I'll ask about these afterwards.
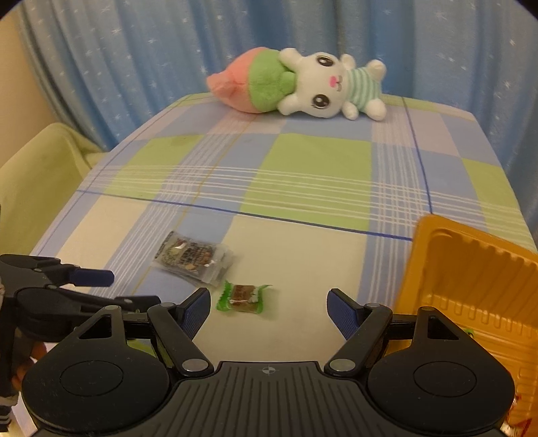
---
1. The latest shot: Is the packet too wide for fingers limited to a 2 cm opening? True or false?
True
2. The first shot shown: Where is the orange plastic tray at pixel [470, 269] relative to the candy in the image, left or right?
right
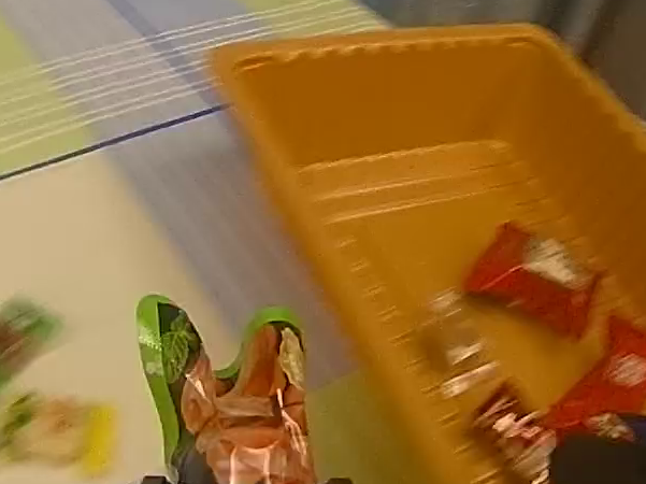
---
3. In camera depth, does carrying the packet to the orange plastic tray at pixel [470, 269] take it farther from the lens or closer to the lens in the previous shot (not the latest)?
closer
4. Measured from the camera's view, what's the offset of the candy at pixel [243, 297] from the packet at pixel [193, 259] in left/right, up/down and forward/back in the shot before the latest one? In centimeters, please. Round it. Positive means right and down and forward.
[+5, +3, -3]
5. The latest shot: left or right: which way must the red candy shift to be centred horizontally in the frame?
left
